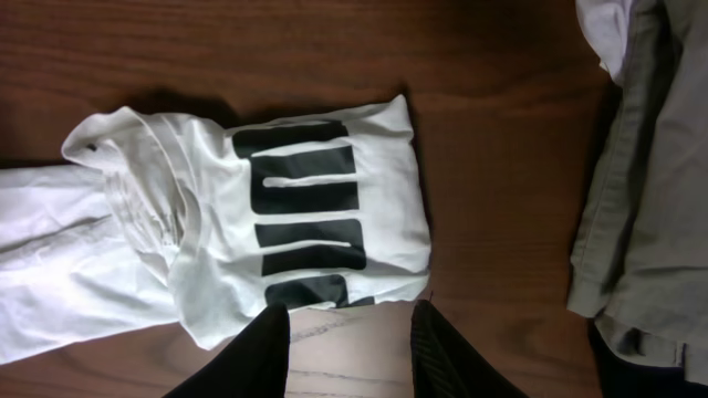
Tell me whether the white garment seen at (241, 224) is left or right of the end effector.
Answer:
Left
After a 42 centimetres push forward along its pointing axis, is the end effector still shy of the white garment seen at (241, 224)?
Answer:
No
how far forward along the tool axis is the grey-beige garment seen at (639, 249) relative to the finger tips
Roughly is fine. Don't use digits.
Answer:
Fifteen centimetres
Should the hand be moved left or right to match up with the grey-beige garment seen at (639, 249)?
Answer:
Right
